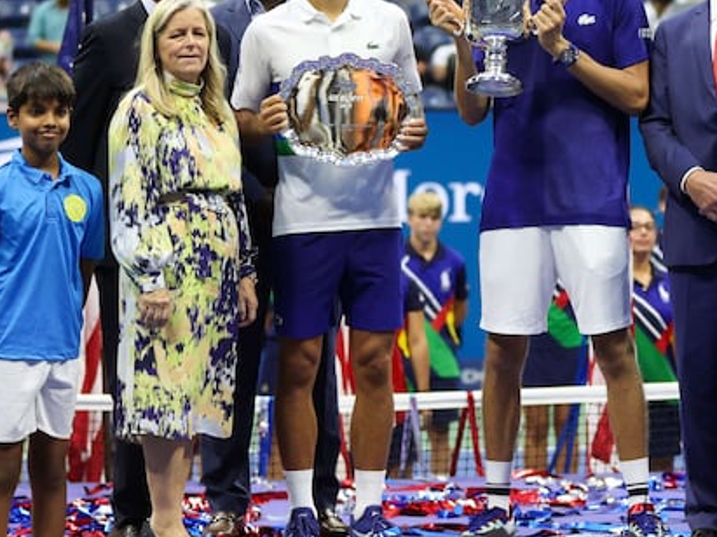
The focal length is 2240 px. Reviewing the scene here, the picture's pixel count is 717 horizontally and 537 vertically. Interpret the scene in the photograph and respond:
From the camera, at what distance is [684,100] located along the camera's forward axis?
7.97 metres

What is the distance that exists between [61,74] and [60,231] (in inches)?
21.8

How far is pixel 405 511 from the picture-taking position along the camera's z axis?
31.8 feet

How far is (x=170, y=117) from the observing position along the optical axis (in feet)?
25.8

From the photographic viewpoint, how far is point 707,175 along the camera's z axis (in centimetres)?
774

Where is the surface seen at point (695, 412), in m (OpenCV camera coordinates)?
(1.21, 0.52, 7.98)

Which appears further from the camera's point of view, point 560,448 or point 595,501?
point 560,448

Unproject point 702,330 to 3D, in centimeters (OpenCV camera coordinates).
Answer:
(122, 22, 793)

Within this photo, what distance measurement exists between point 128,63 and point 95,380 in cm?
475

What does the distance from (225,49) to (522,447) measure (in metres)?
6.92

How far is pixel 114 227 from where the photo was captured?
793 cm

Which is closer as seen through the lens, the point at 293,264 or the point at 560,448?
the point at 293,264

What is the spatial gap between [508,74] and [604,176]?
1.73ft

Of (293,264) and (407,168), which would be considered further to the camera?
(407,168)

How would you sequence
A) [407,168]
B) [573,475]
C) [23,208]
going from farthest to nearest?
[407,168], [573,475], [23,208]

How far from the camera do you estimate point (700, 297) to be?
792 centimetres

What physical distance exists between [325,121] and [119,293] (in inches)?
40.4

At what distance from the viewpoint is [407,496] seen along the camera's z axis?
1028 cm

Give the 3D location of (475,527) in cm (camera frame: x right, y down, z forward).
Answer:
(44, 97, 841)

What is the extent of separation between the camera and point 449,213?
60.3ft

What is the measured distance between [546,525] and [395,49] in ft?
6.65

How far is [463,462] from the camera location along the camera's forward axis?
48.3ft

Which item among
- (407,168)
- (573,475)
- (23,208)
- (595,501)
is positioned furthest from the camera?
(407,168)
